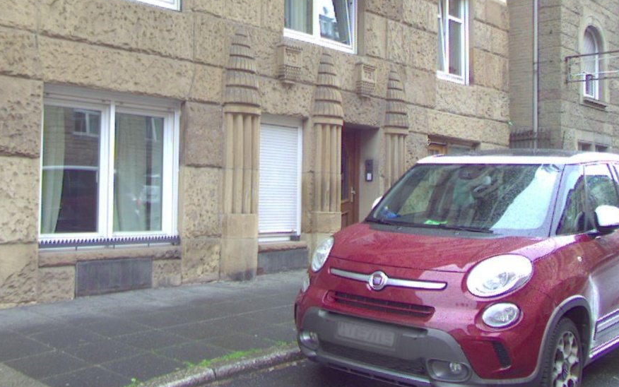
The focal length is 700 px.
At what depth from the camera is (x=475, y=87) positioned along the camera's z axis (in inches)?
565

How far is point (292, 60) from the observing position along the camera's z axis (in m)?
9.78

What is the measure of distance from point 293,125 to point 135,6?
10.8 ft

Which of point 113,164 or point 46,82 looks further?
point 113,164

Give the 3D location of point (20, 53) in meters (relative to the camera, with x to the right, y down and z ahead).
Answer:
(-2.83, -1.34, 6.50)

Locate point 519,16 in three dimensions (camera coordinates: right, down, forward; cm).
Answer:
(503, -425, 1876)

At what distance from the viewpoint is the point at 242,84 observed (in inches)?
352

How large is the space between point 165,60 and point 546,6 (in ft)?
42.4

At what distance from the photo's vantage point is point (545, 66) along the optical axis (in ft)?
60.3

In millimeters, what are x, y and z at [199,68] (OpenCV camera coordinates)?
(-1342, -1481, 8491)

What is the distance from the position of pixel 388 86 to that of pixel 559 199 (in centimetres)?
694

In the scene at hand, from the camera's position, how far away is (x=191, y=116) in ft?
27.6

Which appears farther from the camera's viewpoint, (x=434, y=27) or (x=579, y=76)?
(x=579, y=76)

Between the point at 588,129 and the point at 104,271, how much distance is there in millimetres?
14907

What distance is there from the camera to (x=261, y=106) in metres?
9.30

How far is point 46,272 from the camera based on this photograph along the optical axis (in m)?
6.86

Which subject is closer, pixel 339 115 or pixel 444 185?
pixel 444 185

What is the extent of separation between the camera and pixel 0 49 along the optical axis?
20.7 ft

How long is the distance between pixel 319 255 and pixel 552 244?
4.94 feet

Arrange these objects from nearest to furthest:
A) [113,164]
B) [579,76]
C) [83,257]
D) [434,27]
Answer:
[83,257], [113,164], [434,27], [579,76]

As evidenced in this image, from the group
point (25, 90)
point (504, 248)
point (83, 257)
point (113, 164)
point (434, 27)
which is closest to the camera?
point (504, 248)

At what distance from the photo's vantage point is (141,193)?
10.2 metres

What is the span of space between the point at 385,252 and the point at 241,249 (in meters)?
4.37
